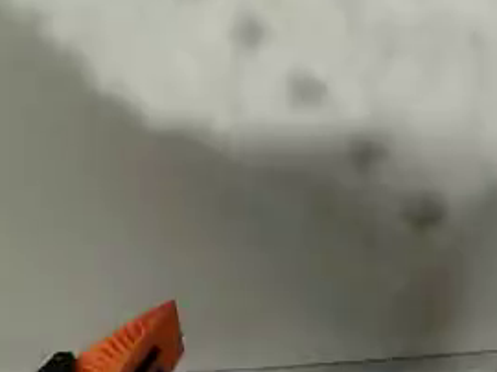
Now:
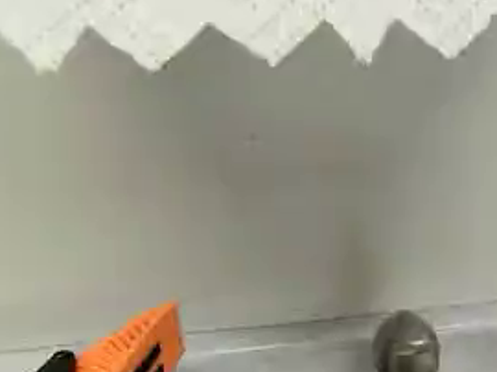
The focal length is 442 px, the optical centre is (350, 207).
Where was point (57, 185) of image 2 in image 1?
[72, 204]
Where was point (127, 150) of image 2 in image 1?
[158, 162]
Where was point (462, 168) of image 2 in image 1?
out of view
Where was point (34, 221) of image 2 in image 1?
[45, 246]
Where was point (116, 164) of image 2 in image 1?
[145, 180]
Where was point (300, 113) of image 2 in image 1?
[384, 117]
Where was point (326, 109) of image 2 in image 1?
[418, 113]
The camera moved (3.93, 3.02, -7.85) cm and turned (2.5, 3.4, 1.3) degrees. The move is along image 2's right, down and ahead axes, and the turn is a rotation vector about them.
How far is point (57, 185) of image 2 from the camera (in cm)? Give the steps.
In image 1: (72, 204)
Lens distortion: small
Corrected for the turn = (72, 204) rotated by (-2.5, -3.4, -1.3) degrees = (34, 230)
Shift in y = 230 − 185 = 45 px
Pixels from centre = 230 − 207 = 23 px
Depth = (focal length × move down − pixels from centre × move ahead) / shift = (442 × 3.02 − 23 × (-7.85)) / 45 = (1334.84 − (-180.55)) / 45 = 1515.39 / 45 = 33.7 cm
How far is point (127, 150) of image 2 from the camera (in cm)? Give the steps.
In image 1: (158, 162)
Lens distortion: small
Corrected for the turn = (158, 162) rotated by (-2.5, -3.4, -1.3) degrees = (126, 185)
Shift in y = 185 − 150 = 35 px
Pixels from centre = 185 − 207 = -22 px
Depth = (focal length × move down − pixels from centre × move ahead) / shift = (442 × 3.02 − (-22) × (-7.85)) / 35 = (1334.84 − 172.7) / 35 = 1162.14 / 35 = 33.2 cm
